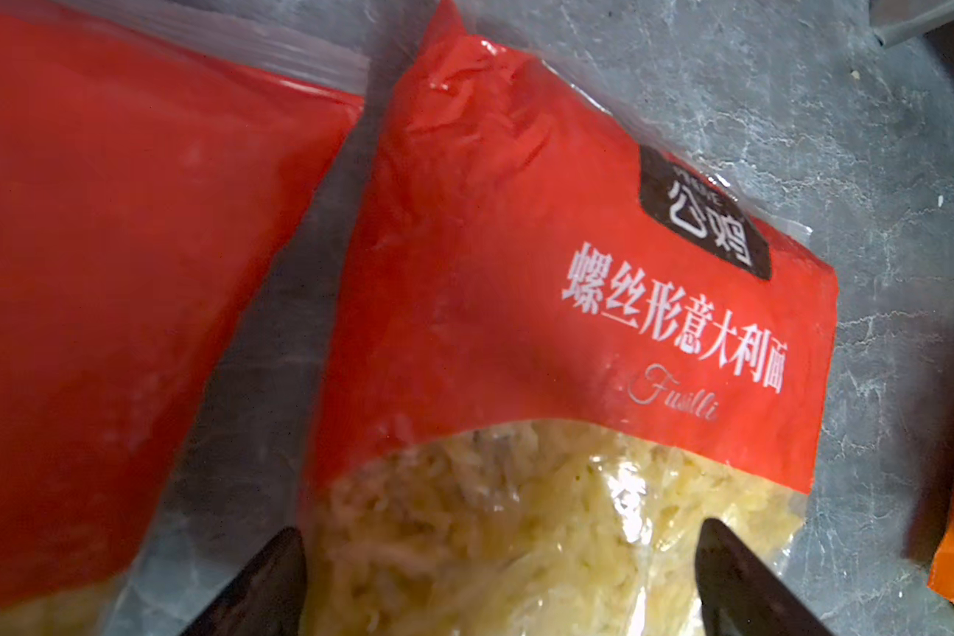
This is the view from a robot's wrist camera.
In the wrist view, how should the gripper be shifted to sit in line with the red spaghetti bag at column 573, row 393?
Right 1.6 centimeters; up 1.6 centimeters
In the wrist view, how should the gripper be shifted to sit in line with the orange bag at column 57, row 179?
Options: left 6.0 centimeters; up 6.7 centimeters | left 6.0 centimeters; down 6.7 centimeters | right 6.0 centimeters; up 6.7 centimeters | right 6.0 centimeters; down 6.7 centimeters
left 6.0 centimeters; up 6.7 centimeters
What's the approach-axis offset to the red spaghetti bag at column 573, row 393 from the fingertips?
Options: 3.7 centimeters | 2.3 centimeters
2.3 centimeters
